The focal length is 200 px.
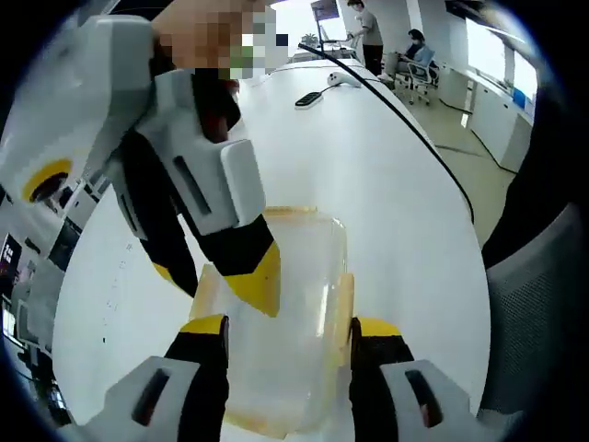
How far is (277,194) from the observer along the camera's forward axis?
293 mm

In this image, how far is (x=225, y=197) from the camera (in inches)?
2.55

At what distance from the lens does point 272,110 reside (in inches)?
20.11

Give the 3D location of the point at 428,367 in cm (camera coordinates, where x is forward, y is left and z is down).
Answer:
(4.4, -5.0, 5.2)

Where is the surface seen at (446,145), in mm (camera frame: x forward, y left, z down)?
(1419, -1612, -857)

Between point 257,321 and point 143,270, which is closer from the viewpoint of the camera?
point 257,321

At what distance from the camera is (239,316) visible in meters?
0.199

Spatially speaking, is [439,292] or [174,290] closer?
[439,292]

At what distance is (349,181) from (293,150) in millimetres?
138

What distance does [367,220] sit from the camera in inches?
9.20

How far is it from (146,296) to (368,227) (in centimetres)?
35.1

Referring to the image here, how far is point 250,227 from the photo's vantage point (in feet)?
0.265

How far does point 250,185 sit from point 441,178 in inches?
12.59

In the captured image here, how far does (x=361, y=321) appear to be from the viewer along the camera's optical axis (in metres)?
0.093

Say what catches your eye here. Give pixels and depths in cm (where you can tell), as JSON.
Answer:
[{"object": "white table", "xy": [386, 175], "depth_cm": 26.9}, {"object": "clear container", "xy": [281, 322]}]

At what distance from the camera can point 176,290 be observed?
0.769ft

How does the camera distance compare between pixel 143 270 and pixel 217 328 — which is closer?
pixel 217 328

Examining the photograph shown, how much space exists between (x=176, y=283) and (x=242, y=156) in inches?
4.30
